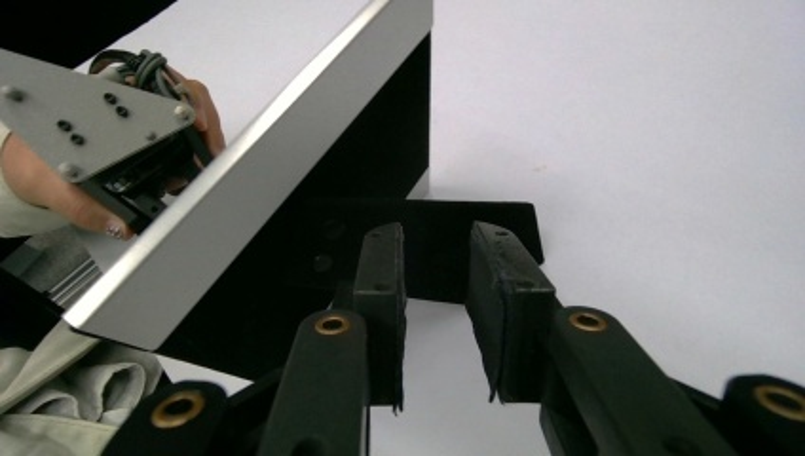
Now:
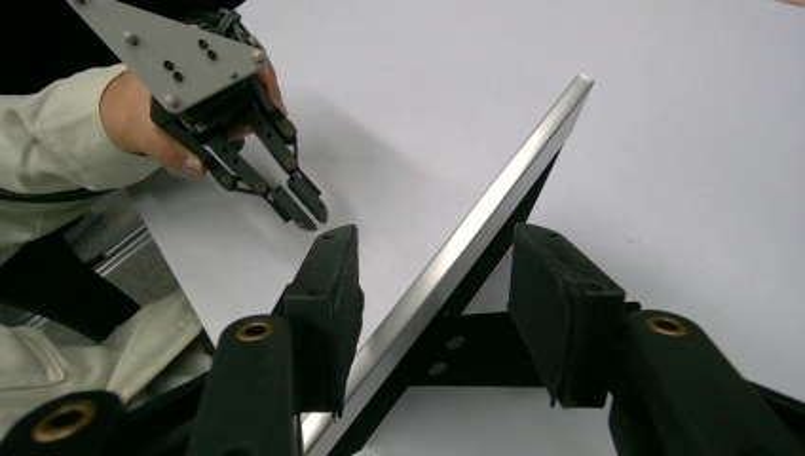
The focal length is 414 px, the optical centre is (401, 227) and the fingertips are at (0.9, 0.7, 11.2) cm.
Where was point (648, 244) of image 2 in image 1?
[553, 169]
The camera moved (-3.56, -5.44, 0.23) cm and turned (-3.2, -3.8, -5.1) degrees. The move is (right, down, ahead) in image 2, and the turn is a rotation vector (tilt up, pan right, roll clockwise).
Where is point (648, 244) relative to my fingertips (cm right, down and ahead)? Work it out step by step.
Same point in image 1: (553, 169)
Lens distortion: small
Without the rotation = (553, 169) rotated by (3.2, 3.8, 5.1) degrees = (592, 159)
Parallax in y = 159 - 244 = -85 px
Pixels from centre = 159 - 227 = -68 px
Depth = (focal length * move down - pixels from centre * move ahead) / parallax = (414 * (-5.44) - (-68) * 0.23) / (-85) = (-2252.16 - (-15.64)) / (-85) = -2236.52 / (-85) = 26.3 cm
Right of the camera = (x - centre x) * depth / focal length = (648 - 401) * 26.3 / 414 = 15.7 cm
Down from the camera = (y - centre y) * depth / focal length = (244 - 227) * 26.3 / 414 = 1.1 cm
From the fingertips = (right, down, depth) - fingertips = (15.7, 1.1, 26.3) - (0.9, 0.7, 11.2) = (14.8, 0.4, 15.1) cm
Between the fingers? no
